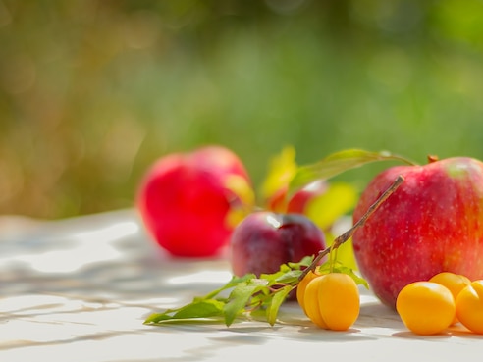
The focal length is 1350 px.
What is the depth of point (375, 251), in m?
0.63
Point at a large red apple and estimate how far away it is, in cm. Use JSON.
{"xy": [439, 226], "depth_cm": 61.5}
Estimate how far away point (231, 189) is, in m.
0.80
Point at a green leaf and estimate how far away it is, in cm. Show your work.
Location: (338, 166)
Endpoints: (291, 180), (412, 162)
Size in pixels = √((412 - 291)² + (180 - 162)²) = 122 px
True size ≈ 5.9 cm
Depth = focal length × true size / size in pixels = 1350 × 5.9 / 122 = 65.3 cm
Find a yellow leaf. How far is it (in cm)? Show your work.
Location: (279, 173)
Endpoints: (265, 201), (293, 147)
Size in pixels = √((293 - 265)² + (201 - 147)²) = 61 px
True size ≈ 3.3 cm
Depth = focal length × true size / size in pixels = 1350 × 3.3 / 61 = 73.0 cm
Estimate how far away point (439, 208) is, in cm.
61.6
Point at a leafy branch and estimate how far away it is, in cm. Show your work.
Location: (265, 284)
Endpoints: (145, 323), (402, 180)
Size in pixels = √((402 - 145)² + (323 - 180)²) = 294 px
True size ≈ 12.5 cm
Depth = focal length × true size / size in pixels = 1350 × 12.5 / 294 = 57.4 cm
